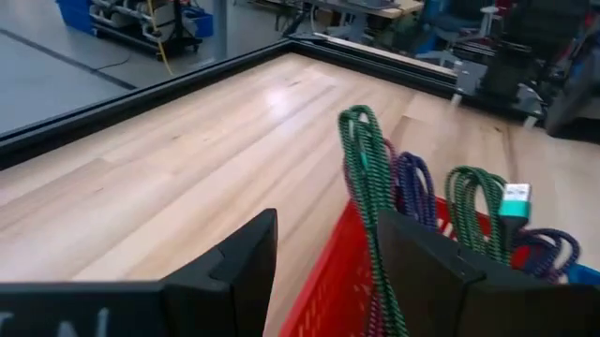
Input: Is the red basket seen at (328, 275) nearer the camera than the surface at (205, 16), or is it the reverse? Tell me briefly.
Output: The red basket seen at (328, 275), by the look of it.
Input: Seen from the camera, which is farther off, the surface at (511, 154) or the surface at (204, 217)? Tell me briefly.
Output: The surface at (511, 154) is deeper.
Input: Which one is farther, camera-wise: the surface at (388, 177) or the surface at (447, 286)? Tell me briefly.
Output: The surface at (388, 177).
Input: Checking: how far is the surface at (220, 199) from my camera right now? No need to be exact. Tell me briefly.
Output: Around 10 in.
Input: Range to the surface at (262, 155)? No need to be exact. Tell me briefly.
Output: Roughly 12 in.
Input: Based on this photo, what's the distance between the red basket seen at (328, 275) and the surface at (511, 154)? No need to be exact. Tell me briefly.
Output: Straight line: 13 in.
Input: Please compute the straight-line distance between the surface at (205, 16) and the surface at (262, 155). No need to be exact. Tell me briefly.
Output: I'd say 130 in.
